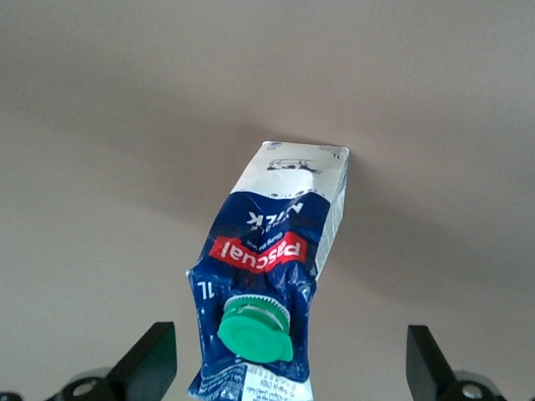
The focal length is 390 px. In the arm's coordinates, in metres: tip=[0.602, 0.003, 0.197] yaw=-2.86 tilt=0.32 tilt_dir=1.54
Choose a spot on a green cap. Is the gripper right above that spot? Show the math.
Green cap: pixel (257, 331)
Spot straight below the gripper: (298, 318)
Error right in the image ≈ -0.017 m
Error up in the image ≈ -0.001 m
Image right, in the arm's axes = (cos(yaw), sin(yaw)) = (cos(-2.86), sin(-2.86)) = (-0.961, -0.278)
Image up, in the arm's axes = (-sin(yaw), cos(yaw)) = (0.278, -0.961)
Move = error right × image right + error up × image up = -0.017 × (-0.961, -0.278) + (-0.001) × (0.278, -0.961) = (0.016, 0.006) m
Goal = tip + move = (0.602, 0.003) + (0.016, 0.006) = (0.618, 0.009) m
Distance to move = √(0.016² + 0.006²) = 0.017 m
Lined up (within 0.02 m)? 0.017 < 0.02, so yes
